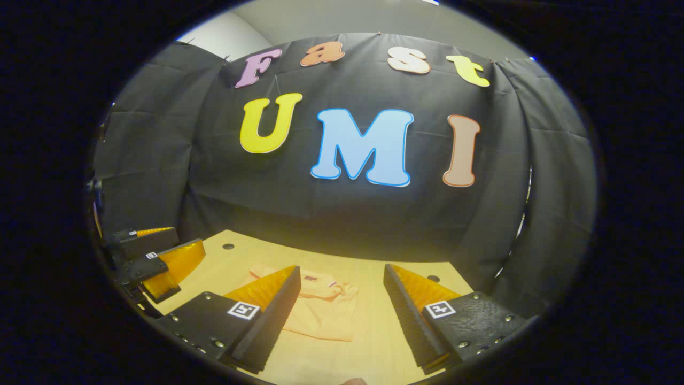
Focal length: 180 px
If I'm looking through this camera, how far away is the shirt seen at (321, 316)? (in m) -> 0.318 metres.
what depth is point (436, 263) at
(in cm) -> 59.7 centimetres.
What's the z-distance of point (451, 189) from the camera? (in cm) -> 53.7 centimetres.
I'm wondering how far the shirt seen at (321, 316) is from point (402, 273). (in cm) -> 33.7 centimetres.
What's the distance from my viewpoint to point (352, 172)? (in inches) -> 23.0 inches.
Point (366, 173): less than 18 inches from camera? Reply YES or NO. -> NO.
